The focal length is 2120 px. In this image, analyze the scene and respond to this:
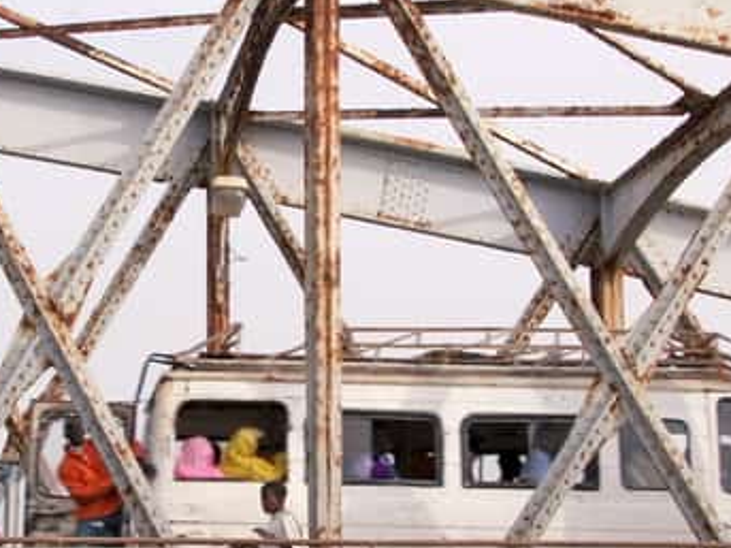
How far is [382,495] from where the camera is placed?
18883mm

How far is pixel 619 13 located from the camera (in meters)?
15.8

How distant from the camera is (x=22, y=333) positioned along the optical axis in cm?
1370

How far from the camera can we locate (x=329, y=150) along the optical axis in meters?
14.2

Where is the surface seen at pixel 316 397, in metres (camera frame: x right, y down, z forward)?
(-0.32, 0.82, 14.03)

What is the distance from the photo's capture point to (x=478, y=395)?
62.9 ft

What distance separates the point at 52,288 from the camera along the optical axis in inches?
541

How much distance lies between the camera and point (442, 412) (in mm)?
19055

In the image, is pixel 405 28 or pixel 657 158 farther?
pixel 657 158

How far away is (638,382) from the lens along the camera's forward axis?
47.5 feet

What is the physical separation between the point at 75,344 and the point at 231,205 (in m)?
6.96

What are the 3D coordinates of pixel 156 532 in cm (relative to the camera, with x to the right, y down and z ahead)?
(-133, 165, 1348)

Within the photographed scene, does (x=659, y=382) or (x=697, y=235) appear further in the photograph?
(x=659, y=382)

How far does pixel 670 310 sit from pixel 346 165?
893 cm

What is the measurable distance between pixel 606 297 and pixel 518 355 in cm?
241

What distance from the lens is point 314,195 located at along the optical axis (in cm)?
1431

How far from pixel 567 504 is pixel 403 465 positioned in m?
1.52

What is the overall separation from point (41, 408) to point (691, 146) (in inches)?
263

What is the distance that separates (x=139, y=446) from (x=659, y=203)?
6.19 m

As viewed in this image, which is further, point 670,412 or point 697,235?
point 670,412

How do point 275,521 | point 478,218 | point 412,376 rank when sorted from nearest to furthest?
point 275,521
point 412,376
point 478,218

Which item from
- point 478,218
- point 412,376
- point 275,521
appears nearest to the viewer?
point 275,521

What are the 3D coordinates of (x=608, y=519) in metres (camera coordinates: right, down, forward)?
(2.17, 2.20, 19.13)
